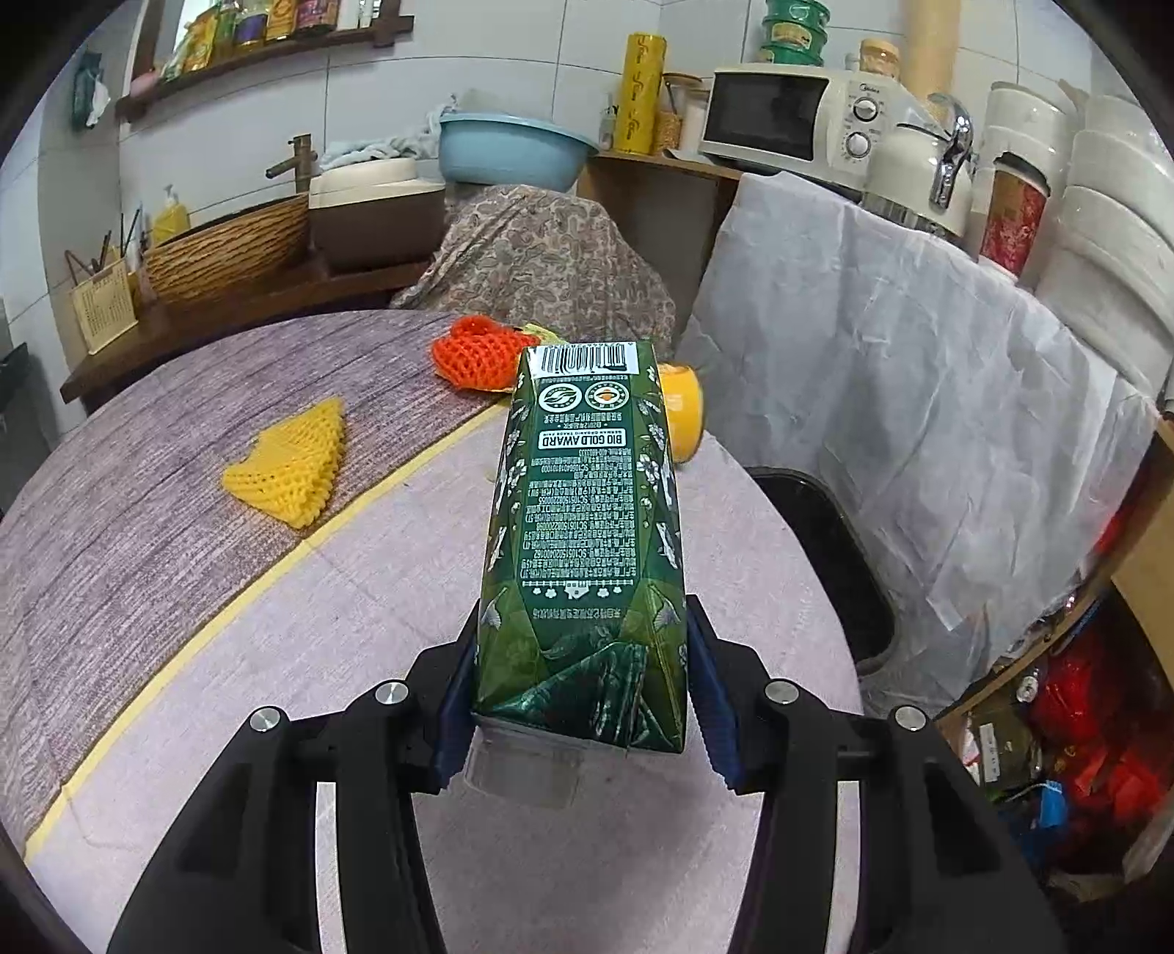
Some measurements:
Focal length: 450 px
From the image, the width of the green drink carton is estimated at 4.5 centimeters.
The distance of the white sheet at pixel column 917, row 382 from the yellow cup at pixel column 681, row 414 is about 40.3 centimeters.
Between the yellow cup and the white sheet, the object deeper in the scene is the white sheet.
The depth of the green drink carton is 10.0 centimeters.
